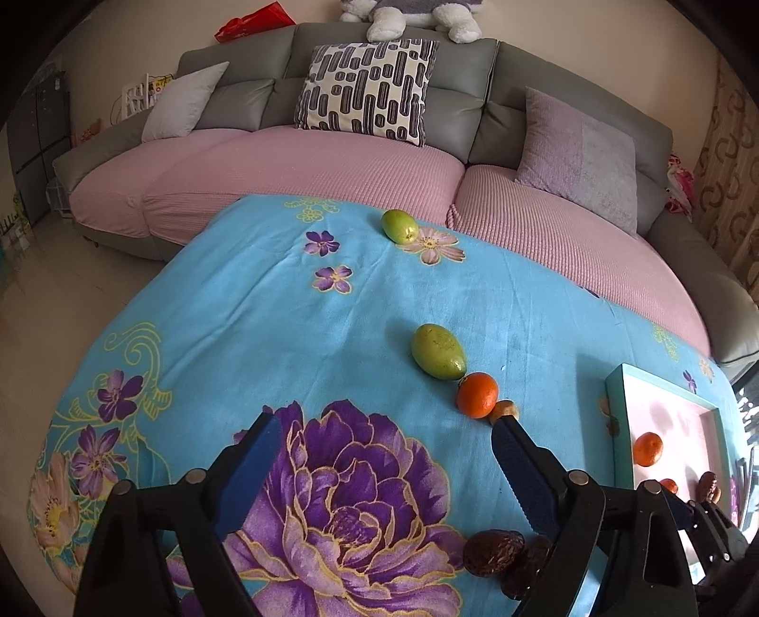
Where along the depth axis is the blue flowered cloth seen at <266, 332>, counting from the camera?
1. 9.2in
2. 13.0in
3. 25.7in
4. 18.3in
1. 9.2in
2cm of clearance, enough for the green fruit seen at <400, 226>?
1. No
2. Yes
1. No
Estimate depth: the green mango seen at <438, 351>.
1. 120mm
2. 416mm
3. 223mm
3. 223mm
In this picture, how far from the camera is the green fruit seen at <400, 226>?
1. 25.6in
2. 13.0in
2. 13.0in
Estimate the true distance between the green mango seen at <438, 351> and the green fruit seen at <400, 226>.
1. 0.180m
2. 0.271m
1. 0.180m
